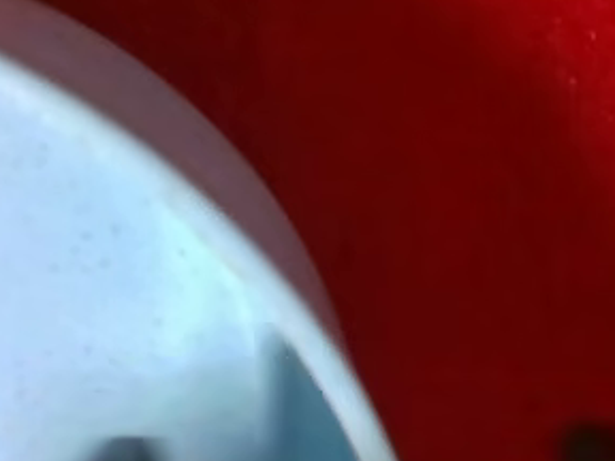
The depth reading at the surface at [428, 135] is 0.15 metres.
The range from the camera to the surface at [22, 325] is 0.15 metres.
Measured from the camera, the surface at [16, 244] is 0.14 metres away.
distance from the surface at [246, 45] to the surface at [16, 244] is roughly 0.03 metres
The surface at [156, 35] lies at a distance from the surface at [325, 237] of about 0.03 metres.
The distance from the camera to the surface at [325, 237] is 0.15 metres.
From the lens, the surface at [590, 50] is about 0.15 metres away.
